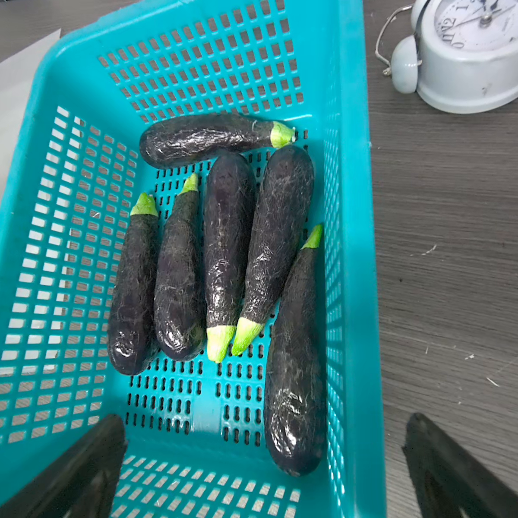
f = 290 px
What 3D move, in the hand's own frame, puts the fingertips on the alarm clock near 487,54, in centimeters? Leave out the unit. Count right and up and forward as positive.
[13.7, 11.6, 16.0]
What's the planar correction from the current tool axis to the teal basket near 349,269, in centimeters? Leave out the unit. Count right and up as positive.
[3.3, 2.8]
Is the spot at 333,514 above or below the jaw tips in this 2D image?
below
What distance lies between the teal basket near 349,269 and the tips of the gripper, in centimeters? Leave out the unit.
6.7
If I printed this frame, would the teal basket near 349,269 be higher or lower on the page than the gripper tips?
higher
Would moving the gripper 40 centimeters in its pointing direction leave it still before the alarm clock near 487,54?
no
